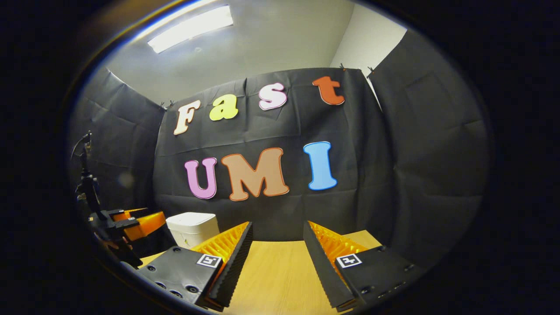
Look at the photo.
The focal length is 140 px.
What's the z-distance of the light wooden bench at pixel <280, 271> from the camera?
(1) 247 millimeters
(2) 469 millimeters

(2)

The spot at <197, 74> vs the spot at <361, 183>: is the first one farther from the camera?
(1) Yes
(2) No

(1)

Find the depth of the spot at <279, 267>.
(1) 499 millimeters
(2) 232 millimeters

(1)

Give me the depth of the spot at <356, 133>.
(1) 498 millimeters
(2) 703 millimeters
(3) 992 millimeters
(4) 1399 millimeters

(2)

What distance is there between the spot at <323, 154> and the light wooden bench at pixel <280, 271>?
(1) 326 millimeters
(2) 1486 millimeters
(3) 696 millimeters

(3)

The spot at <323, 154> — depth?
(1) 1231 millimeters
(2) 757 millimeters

(2)

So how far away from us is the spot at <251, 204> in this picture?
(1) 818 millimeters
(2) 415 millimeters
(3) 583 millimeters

(1)

